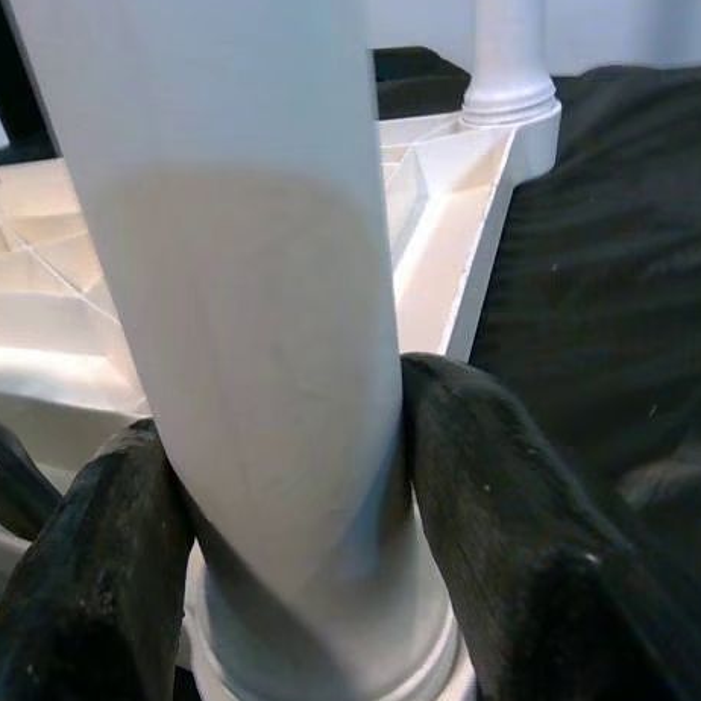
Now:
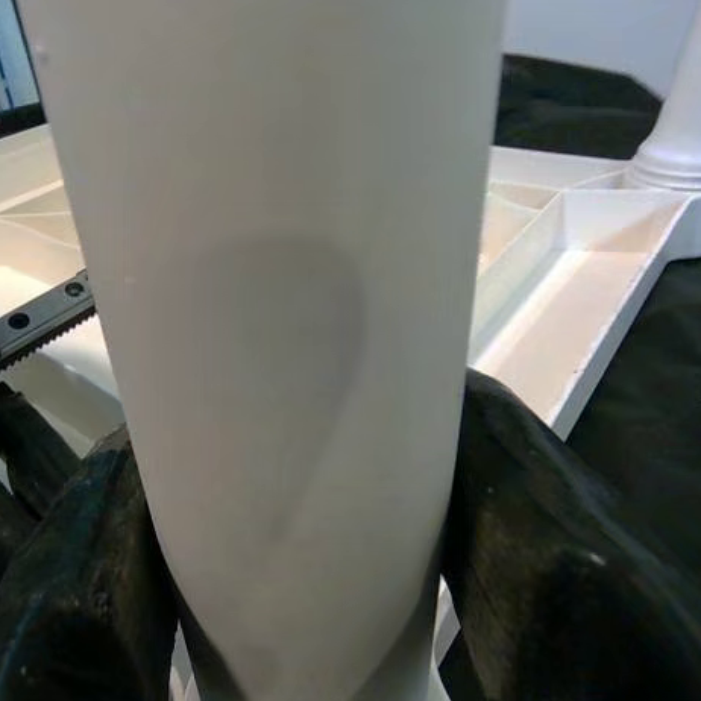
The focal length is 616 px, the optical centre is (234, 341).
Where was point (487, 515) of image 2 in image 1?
on the gripper
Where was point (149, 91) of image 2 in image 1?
out of view
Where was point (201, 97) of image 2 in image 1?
out of view
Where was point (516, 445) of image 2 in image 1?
on the gripper
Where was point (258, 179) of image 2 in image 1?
out of view
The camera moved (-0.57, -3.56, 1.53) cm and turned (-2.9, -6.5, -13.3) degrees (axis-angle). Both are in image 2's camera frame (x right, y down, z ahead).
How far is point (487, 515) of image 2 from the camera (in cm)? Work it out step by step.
Same point in image 1: it moves with the camera, so can't triangulate
Depth: about 6.1 cm
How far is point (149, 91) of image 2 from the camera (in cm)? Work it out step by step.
Same point in image 1: out of view, so can't triangulate
Depth: about 5.2 cm
